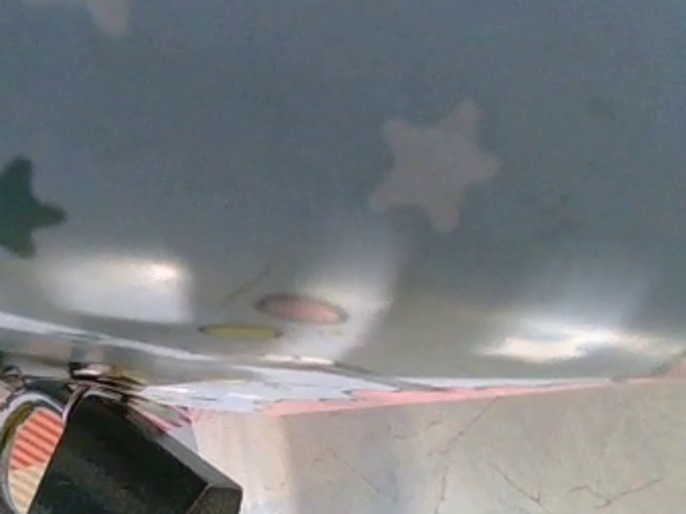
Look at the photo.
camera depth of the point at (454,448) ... 0.204 m
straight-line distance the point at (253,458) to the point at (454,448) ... 0.256 m
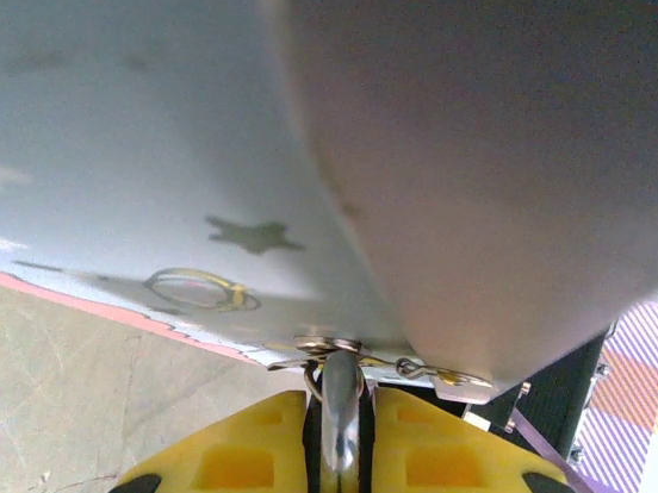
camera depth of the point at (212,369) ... 0.210 m
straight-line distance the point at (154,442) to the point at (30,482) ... 0.055 m
